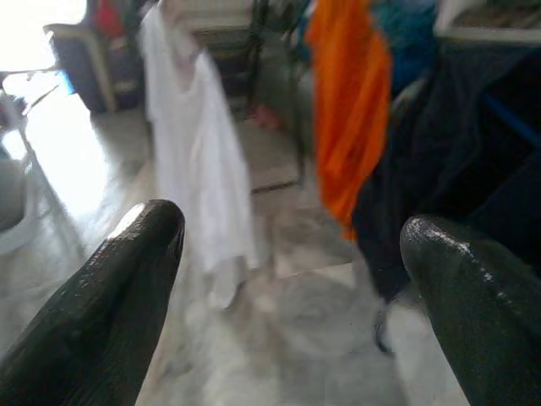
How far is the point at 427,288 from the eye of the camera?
0.287ft

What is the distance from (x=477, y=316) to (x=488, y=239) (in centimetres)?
1.9

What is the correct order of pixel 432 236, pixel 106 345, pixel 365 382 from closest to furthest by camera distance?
pixel 106 345 < pixel 432 236 < pixel 365 382

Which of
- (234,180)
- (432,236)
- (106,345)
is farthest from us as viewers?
(234,180)

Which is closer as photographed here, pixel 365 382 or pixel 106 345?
pixel 106 345

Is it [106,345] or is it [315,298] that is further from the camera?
[315,298]

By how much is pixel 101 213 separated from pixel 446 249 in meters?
1.19

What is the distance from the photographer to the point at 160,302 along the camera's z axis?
0.08 metres

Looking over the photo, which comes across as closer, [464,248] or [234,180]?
[464,248]

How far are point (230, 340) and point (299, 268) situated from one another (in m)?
0.28

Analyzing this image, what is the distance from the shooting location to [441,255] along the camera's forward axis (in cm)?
8.3

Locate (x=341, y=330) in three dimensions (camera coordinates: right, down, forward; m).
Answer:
(0.170, 0.326, 0.867)

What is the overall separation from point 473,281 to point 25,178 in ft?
2.48

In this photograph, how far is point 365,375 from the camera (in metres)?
0.80

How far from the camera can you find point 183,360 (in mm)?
803

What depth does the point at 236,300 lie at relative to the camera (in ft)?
3.00

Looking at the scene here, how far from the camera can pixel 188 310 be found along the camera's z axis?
0.89 metres

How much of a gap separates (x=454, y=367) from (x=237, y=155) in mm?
558

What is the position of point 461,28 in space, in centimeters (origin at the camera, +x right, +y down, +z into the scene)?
(51.8, -48.1, 95.3)

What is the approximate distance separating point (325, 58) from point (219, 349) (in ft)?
2.52

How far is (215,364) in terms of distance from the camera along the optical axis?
31.60 inches

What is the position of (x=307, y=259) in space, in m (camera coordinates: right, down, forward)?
(0.097, 0.171, 1.019)

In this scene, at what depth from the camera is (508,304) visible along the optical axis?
64 mm
